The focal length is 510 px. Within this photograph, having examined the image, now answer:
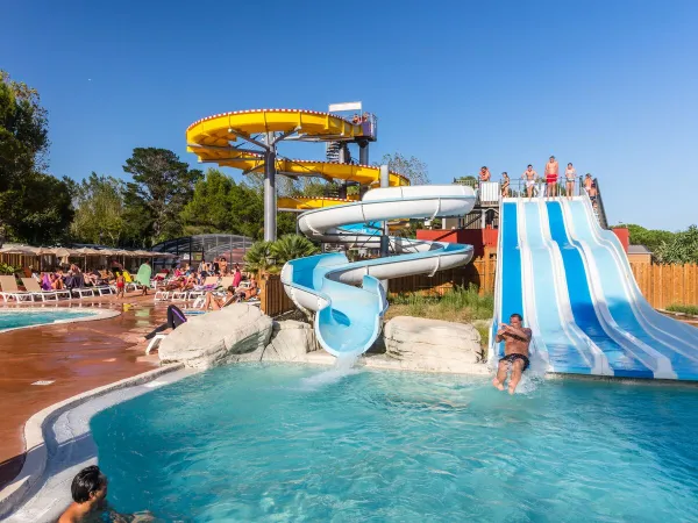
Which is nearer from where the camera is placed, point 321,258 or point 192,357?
point 192,357

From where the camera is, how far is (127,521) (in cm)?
330

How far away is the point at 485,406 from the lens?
19.8 ft

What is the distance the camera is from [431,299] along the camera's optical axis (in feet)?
42.3

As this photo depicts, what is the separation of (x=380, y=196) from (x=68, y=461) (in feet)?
30.1

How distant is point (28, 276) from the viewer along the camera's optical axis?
69.3 ft

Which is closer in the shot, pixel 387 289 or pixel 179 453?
pixel 179 453

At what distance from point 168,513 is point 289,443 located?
149cm

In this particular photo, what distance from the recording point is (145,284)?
2030 centimetres

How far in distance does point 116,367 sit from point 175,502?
3864 mm

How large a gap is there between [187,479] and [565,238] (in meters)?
11.3

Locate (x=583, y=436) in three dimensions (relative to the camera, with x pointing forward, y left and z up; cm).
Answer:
(519, -237, -177)

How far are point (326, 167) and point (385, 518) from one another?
16.7 m

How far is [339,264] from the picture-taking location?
12.6 metres

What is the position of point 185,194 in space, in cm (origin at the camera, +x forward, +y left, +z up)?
(4994, 1589, 650)

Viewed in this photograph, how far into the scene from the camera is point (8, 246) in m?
19.0

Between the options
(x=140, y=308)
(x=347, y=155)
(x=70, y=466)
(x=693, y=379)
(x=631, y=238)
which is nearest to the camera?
(x=70, y=466)

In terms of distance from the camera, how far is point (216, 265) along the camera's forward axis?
878 inches

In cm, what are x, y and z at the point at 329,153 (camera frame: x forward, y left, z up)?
(2495, 93, 523)

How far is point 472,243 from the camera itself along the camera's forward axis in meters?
15.5

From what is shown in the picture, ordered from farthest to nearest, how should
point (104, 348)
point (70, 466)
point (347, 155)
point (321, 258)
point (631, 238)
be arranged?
point (631, 238), point (347, 155), point (321, 258), point (104, 348), point (70, 466)

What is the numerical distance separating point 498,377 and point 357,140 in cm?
1671

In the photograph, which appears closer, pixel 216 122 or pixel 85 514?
pixel 85 514
